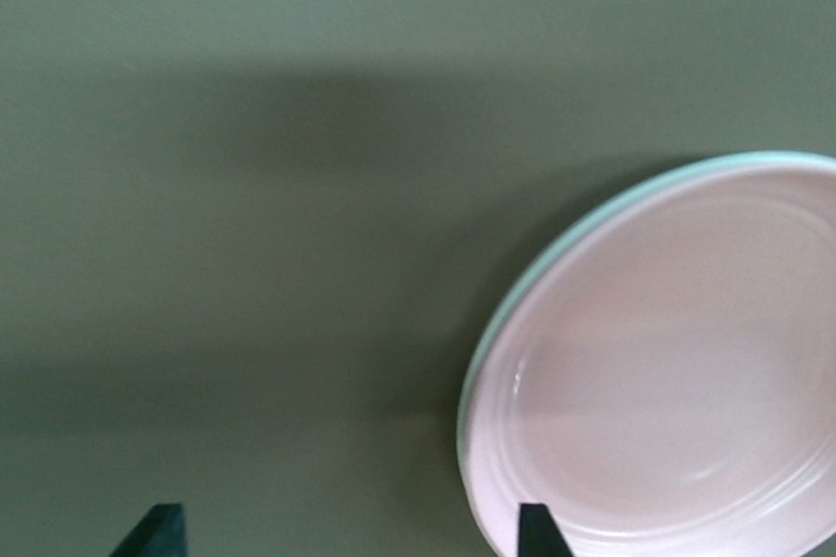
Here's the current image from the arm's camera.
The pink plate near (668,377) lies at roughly 9 in from the camera.
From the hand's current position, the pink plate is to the right.
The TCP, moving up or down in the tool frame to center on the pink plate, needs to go 1 in up.
